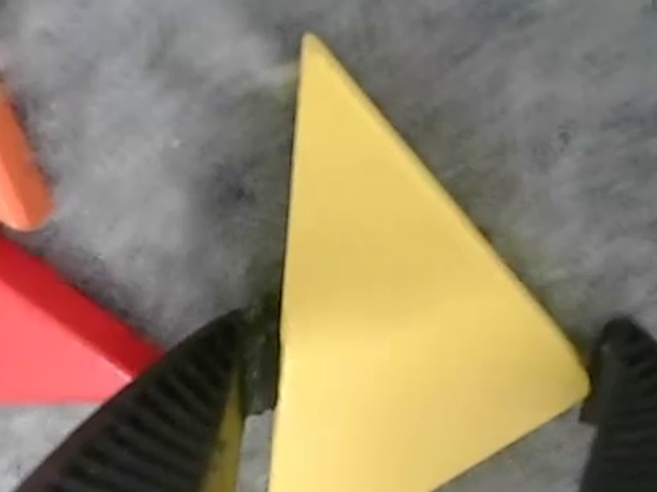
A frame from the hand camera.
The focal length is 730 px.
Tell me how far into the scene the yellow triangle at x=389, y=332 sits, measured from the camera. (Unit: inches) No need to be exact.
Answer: 4
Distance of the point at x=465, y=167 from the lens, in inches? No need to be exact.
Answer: 4
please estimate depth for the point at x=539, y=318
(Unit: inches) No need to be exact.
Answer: 4
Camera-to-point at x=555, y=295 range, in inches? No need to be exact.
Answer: 4
